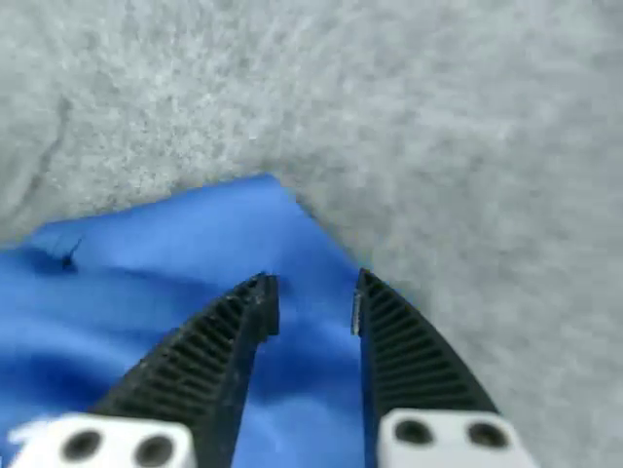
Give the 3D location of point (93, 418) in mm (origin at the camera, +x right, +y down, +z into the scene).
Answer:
(-37, 33, 77)

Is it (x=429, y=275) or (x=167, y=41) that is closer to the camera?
(x=167, y=41)

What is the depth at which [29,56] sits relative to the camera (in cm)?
13.2

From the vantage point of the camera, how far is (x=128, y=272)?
5.56 inches

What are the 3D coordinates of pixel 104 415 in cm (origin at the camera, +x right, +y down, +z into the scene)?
(-3.6, 3.4, 8.0)

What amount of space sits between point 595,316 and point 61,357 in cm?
18.5

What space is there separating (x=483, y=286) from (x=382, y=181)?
0.054 meters

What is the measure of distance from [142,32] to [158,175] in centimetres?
4.3

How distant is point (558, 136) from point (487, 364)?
0.087 meters

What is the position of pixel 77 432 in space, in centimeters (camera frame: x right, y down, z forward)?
(-3.8, 3.4, 7.4)

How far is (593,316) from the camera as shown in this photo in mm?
162

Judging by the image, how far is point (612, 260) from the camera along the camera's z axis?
0.507 ft

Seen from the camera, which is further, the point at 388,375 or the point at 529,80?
the point at 529,80

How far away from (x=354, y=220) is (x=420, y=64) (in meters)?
0.052

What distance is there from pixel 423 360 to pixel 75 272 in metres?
0.110

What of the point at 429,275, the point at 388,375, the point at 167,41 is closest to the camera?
the point at 388,375

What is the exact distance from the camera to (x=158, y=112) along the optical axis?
13.7 centimetres

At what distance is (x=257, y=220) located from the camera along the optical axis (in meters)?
0.137

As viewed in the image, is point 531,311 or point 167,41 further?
point 531,311

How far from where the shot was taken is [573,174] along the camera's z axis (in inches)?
5.67

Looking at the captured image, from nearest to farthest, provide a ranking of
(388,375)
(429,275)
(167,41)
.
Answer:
(388,375), (167,41), (429,275)

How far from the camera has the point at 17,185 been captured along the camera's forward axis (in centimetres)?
14.5

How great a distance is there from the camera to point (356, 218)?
0.150 metres
